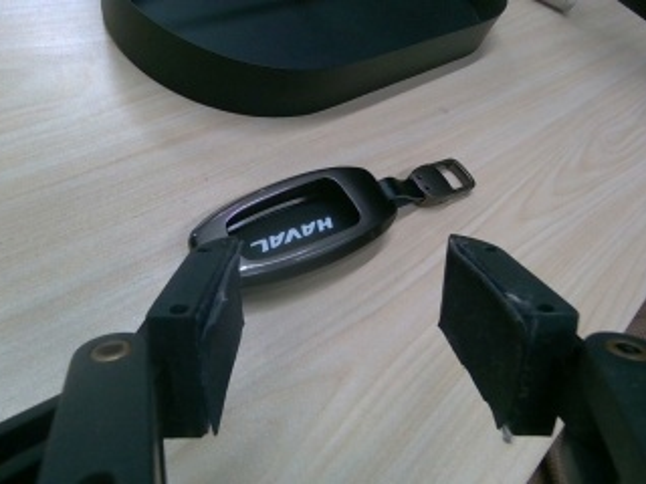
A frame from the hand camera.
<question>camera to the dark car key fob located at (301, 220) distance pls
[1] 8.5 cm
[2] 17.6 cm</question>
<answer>2</answer>
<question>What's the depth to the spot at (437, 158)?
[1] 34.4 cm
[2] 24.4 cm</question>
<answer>2</answer>
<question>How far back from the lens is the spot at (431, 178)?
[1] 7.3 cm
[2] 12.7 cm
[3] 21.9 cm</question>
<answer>3</answer>
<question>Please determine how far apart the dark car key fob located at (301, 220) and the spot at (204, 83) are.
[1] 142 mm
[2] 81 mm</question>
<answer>2</answer>
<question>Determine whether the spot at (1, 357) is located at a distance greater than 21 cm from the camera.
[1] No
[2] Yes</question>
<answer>1</answer>
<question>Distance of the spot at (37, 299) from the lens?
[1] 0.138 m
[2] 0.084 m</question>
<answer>1</answer>
